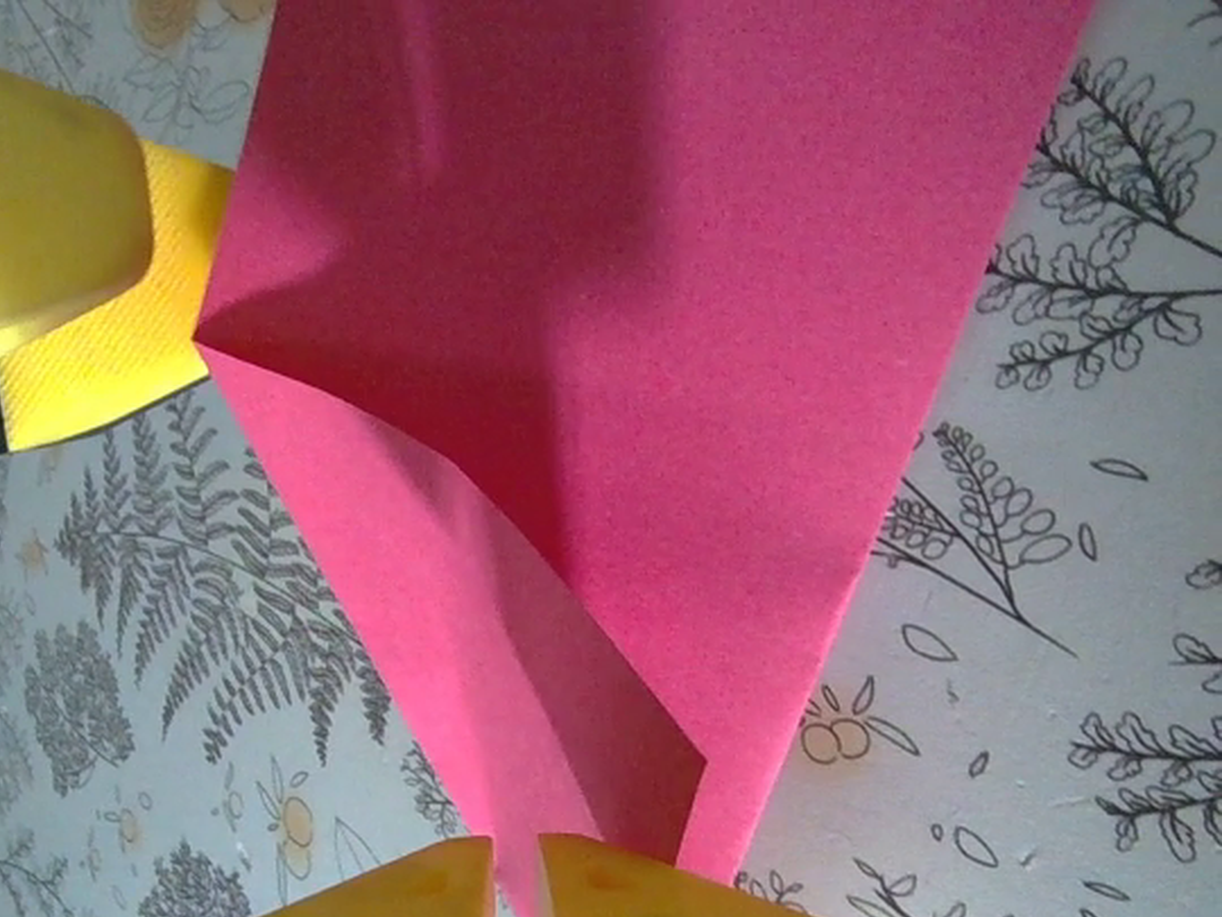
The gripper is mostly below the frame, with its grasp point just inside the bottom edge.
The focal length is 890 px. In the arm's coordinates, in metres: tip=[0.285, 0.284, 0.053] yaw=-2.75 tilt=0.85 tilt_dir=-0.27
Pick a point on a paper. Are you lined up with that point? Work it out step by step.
Paper: at (646, 259)
Spot straight below the gripper: (701, 806)
Offset right in the image: about 0.003 m
Offset up in the image: about 0.071 m
Image right, in the arm's axes = (cos(yaw), sin(yaw)) = (cos(-2.75), sin(-2.75)) = (-0.924, -0.382)
Image up, in the arm's axes = (-sin(yaw), cos(yaw)) = (0.382, -0.924)
Move = offset right * image right + offset up * image up = 0.003 * (-0.924, -0.382) + 0.071 * (0.382, -0.924) = (0.024, -0.067) m
Target = tip + move = (0.285, 0.284) + (0.024, -0.067) = (0.309, 0.217) m
Length of the move = sqrt(0.024^2 + (-0.067)^2) = 0.071 m
Lined up (within 0.02 m)? 0.071 >= 0.02, so no
